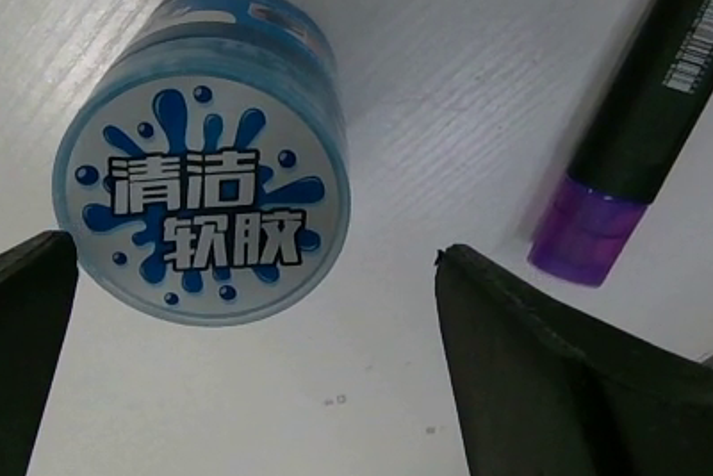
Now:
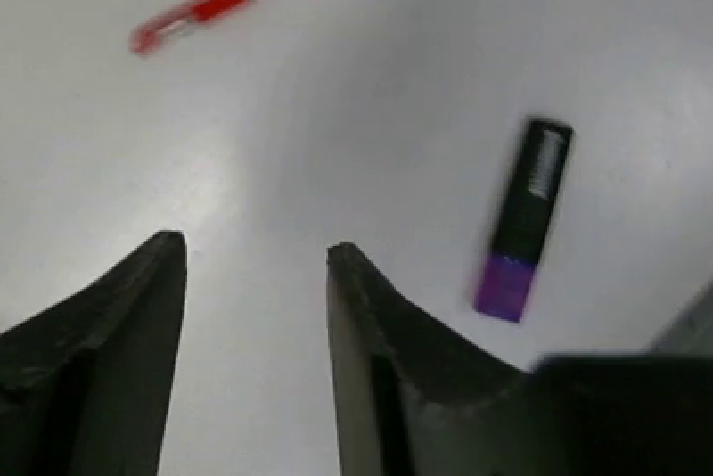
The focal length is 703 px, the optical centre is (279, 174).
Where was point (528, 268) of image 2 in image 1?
[635, 208]
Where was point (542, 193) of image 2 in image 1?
[690, 87]
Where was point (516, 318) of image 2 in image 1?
[595, 282]
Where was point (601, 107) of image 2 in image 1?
out of view
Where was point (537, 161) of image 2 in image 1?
[694, 32]
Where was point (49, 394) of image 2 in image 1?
on the gripper
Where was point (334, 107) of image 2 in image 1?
out of view
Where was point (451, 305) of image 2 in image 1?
[493, 245]
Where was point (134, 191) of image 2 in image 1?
out of view
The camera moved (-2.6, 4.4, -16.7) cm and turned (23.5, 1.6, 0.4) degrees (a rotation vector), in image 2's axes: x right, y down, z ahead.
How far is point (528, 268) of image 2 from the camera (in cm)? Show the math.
Match in image 1: (635, 208)
Lens distortion: small
Corrected for the turn = (635, 208) rotated by (-23.5, -1.6, -0.4) degrees = (650, 515)
Shift in y = 515 − 268 = 247 px
Pixels from centre = 515 − 174 = 341 px
Depth = (focal length × move down − pixels from centre × move ahead) ÷ shift = (703 × 4.4 − 341 × (-16.7)) ÷ 247 = (3093.2 − (-5694.7)) ÷ 247 = 8787.9 ÷ 247 = 35.6 cm
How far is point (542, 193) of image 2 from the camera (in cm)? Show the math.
Match in image 1: (690, 87)
Lens distortion: small
Corrected for the turn = (690, 87) rotated by (-23.5, -1.6, -0.4) degrees = (678, 378)
Shift in y = 378 − 193 = 185 px
Pixels from centre = 378 − 174 = 204 px
Depth = (focal length × move down − pixels from centre × move ahead) ÷ shift = (703 × 4.4 − 204 × (-16.7)) ÷ 185 = (3093.2 − (-3406.8)) ÷ 185 = 6500 ÷ 185 = 35.1 cm
